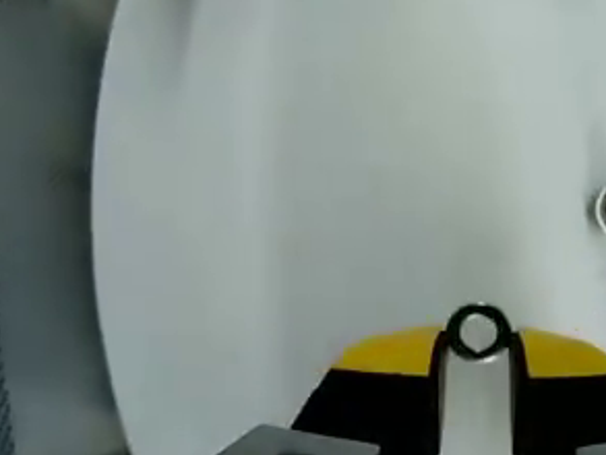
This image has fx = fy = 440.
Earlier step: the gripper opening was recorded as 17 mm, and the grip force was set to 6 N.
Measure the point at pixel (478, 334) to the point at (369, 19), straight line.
The real-world distance between the point at pixel (478, 334) and the point at (369, 19) is approximately 13.2 centimetres.
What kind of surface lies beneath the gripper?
A smooth, whitish surface
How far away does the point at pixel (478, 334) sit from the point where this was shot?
The z-distance from the camera to the point at pixel (478, 334) is 14.6 centimetres.
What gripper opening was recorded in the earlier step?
17 mm
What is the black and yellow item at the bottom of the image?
A gripper
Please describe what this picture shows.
A black and yellow gripper holding a dark ring is seen above a smooth, pale surface with a curved edge, and part of another round object is visible at the right edge.
